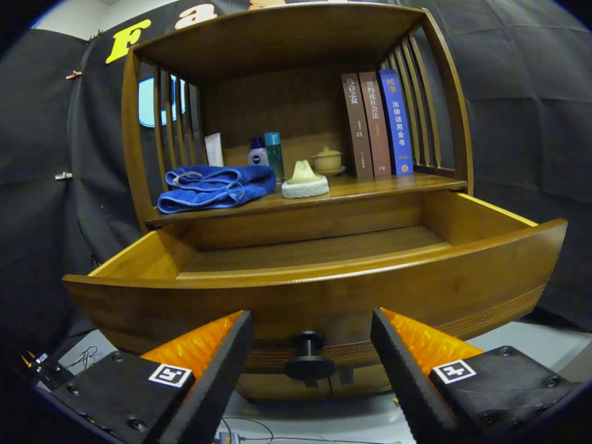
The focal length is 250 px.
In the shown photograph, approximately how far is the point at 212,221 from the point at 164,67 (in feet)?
1.403

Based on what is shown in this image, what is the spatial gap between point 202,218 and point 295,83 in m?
0.519

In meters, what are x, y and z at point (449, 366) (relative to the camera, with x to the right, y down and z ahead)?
(0.053, 0.060, 0.061)

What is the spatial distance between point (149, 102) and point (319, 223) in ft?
3.572

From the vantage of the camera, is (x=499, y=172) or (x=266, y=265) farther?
(x=499, y=172)

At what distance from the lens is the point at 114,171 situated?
990 millimetres

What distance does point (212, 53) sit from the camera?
1.308ft

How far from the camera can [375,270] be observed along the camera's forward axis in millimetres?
143

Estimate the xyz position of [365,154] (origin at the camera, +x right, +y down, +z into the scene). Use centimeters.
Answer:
(14.6, -16.5, 49.5)

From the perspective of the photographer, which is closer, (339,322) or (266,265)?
(339,322)

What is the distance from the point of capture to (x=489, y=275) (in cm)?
14.3

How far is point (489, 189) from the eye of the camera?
29.31 inches

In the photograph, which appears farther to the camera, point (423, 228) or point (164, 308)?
point (423, 228)

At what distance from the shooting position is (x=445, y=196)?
1.134 feet

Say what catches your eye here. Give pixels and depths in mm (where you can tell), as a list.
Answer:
- drawer (314, 289): 147 mm
- knob (309, 362)

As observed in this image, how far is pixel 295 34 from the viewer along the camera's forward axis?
36.6cm

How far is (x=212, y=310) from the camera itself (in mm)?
156

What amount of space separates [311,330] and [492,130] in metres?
0.998
